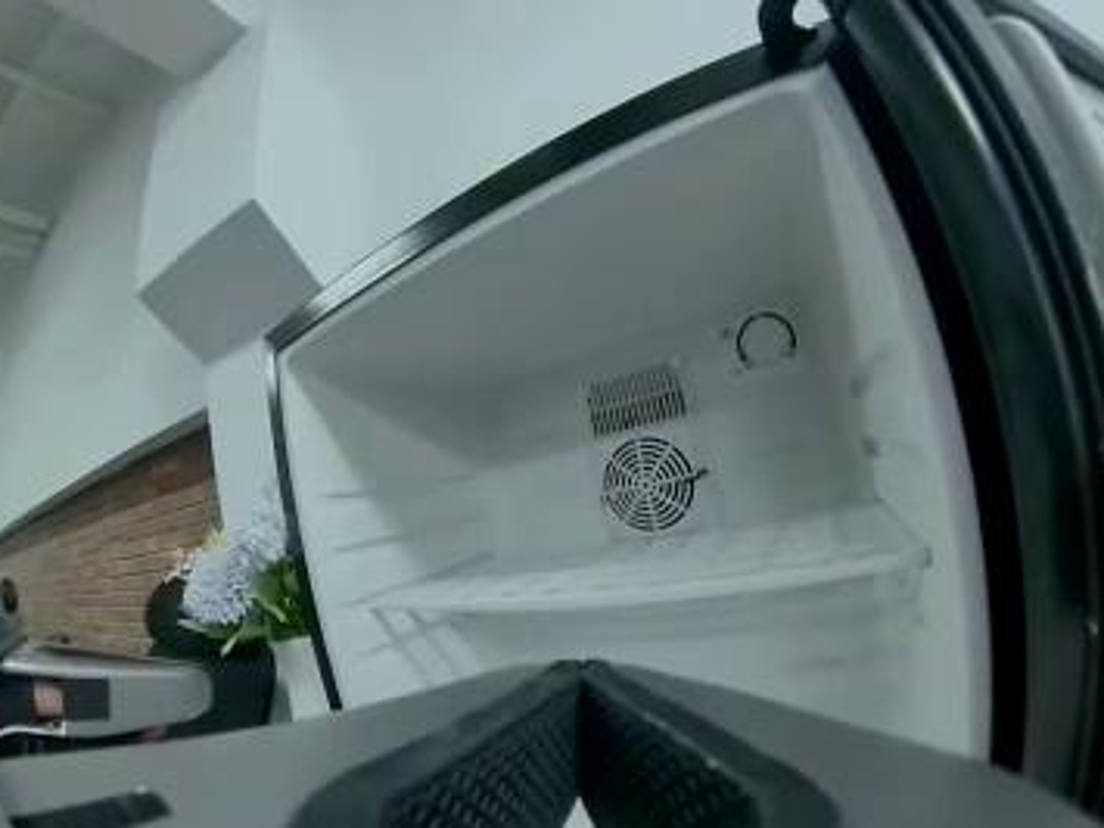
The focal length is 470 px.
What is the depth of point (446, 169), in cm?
62.9
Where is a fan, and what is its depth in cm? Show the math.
Location: (648, 477)
Endpoints: (607, 462), (691, 504)
Size in pixels = √((691 − 607)² + (504 − 462)²) = 94 px
Physical size ≈ 8.0 cm
Depth = focal length × physical size / size in pixels = 470 × 8.0 / 94 = 40.0 cm
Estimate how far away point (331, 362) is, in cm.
32.7
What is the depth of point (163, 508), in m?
1.048
